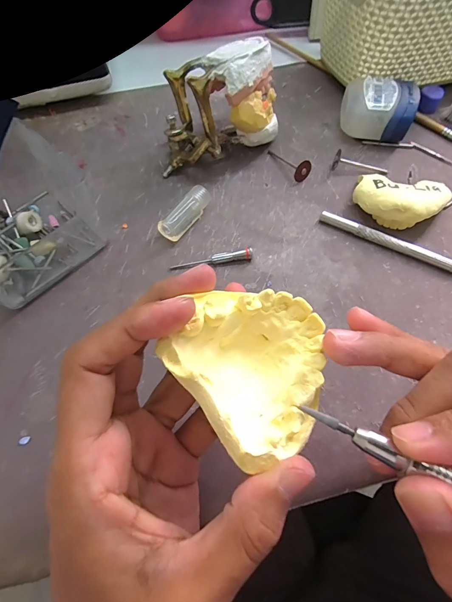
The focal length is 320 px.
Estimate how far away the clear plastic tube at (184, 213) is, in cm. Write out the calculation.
Edge pixels: (207, 191), (163, 236)
Real size across the view: about 4.9 cm
Size in pixels = sqrt((207 - 163)^2 + (236 - 191)^2) = 63 px
Distance from the camera = focal length * real size / size in pixels = 320 * 4.9 / 63 = 24.9 cm
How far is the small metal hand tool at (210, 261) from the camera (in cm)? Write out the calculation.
Edge pixels: (168, 269), (252, 254)
Real size across the view: about 6.2 cm
Size in pixels = sqrt((252 - 168)^2 + (269 - 254)^2) = 85 px
Distance from the camera = focal length * real size / size in pixels = 320 * 6.2 / 85 = 23.3 cm
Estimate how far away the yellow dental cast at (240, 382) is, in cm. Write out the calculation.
Edge pixels: (245, 291), (245, 472)
Real size across the view: about 7.1 cm
Size in pixels = 472 - 291 = 181 px
Distance from the camera = focal length * real size / size in pixels = 320 * 7.1 / 181 = 12.6 cm
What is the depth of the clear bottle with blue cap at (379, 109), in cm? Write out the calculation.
Edge pixels: (340, 108), (418, 108)
Real size across the view: about 6.9 cm
Size in pixels = 418 - 340 = 78 px
Distance from the camera = focal length * real size / size in pixels = 320 * 6.9 / 78 = 28.3 cm
